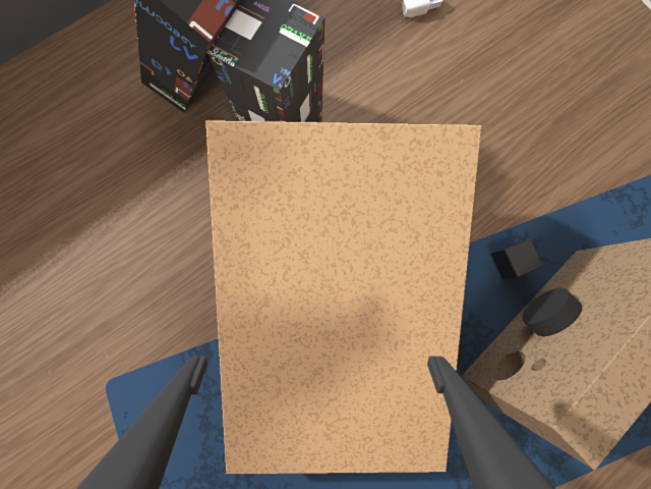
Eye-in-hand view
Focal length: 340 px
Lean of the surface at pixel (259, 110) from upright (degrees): 0
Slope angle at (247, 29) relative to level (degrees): 0
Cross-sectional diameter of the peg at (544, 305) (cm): 3.9
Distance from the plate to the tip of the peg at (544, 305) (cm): 1.3
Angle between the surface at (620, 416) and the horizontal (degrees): 0
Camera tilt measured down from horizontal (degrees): 81
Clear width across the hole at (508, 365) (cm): 2.9
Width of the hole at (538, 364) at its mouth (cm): 1.1
